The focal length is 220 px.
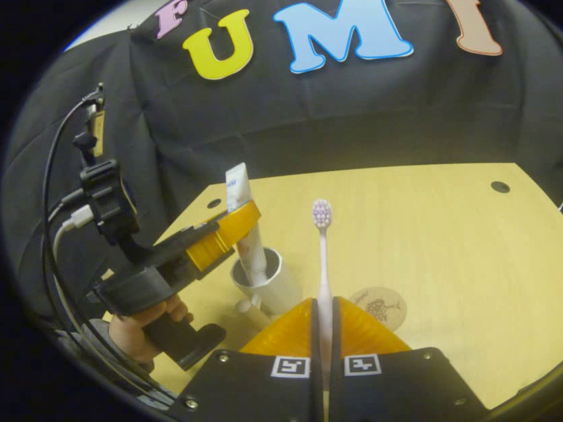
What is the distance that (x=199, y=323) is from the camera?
1.085ft

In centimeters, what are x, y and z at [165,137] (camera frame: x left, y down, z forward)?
(53.5, -35.6, 81.5)

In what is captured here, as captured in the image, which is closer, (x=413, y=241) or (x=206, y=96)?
(x=413, y=241)

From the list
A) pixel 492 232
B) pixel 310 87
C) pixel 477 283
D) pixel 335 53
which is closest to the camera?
pixel 477 283

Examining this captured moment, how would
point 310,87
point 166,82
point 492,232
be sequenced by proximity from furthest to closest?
1. point 166,82
2. point 310,87
3. point 492,232

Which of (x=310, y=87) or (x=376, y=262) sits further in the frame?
(x=310, y=87)

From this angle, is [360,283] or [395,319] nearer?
[395,319]

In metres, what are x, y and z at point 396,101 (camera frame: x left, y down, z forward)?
(-0.277, -0.319, 0.427)

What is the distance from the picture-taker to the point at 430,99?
0.375m

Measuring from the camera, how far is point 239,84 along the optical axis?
1.894ft

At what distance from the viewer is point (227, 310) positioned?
1.123ft

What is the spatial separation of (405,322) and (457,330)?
0.079 metres

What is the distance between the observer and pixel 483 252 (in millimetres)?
244

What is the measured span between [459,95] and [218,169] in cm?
85.8

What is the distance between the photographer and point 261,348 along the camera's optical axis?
0.083 metres

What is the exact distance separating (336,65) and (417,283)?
0.588 m

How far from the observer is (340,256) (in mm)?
368

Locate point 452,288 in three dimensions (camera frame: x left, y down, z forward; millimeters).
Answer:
(-244, 136, 228)

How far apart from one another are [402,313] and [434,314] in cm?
4.8

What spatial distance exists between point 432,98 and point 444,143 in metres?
0.148

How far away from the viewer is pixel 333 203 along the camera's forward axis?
1.702 ft

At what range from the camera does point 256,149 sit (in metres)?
0.717

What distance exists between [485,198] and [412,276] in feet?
1.014
